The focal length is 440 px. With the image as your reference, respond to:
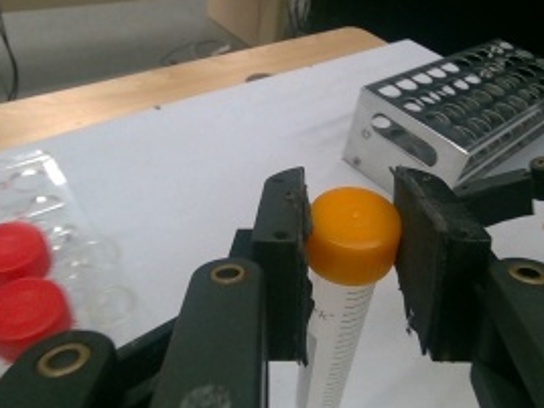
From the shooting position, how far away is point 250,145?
0.399 metres

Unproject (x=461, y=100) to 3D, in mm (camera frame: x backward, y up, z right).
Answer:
(-353, 86, 157)

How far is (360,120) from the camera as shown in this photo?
36.3 centimetres

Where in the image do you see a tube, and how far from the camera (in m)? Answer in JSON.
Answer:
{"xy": [335, 329], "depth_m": 0.116}

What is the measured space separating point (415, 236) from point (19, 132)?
0.416 meters

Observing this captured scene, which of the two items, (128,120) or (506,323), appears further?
(128,120)

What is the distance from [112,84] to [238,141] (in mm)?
180

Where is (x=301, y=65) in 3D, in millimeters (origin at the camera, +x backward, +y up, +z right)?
(-568, 179, 39)

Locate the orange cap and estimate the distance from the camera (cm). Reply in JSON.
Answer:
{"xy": [356, 232], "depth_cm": 9.4}

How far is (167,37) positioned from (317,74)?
1759mm

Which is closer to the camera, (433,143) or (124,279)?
(124,279)

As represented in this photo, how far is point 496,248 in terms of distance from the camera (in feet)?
1.104

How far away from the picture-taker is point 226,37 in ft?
7.056

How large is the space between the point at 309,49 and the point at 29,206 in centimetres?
46.9

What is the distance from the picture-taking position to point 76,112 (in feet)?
1.452

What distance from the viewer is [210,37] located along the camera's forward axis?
2129 mm

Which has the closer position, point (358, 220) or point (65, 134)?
point (358, 220)

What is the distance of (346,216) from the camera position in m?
0.098

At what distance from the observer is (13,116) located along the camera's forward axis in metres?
0.426
